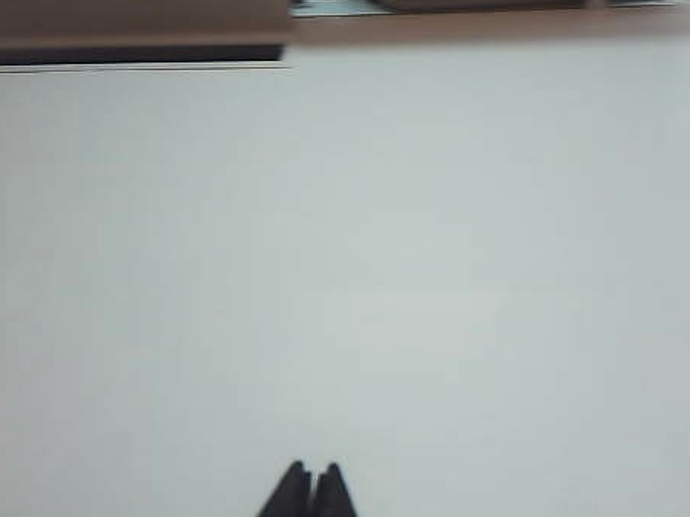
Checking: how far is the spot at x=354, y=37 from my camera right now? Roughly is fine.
69 centimetres
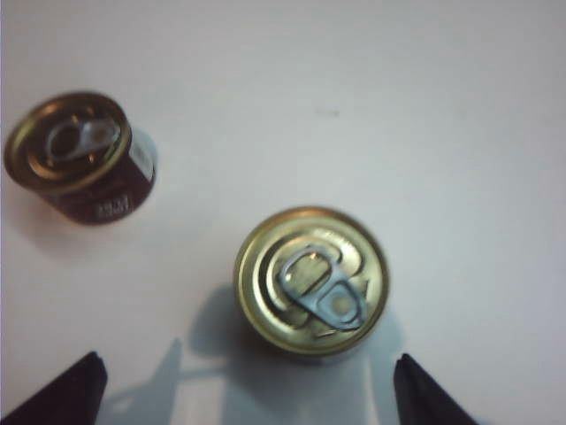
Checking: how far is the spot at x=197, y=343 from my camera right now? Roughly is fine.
17 centimetres
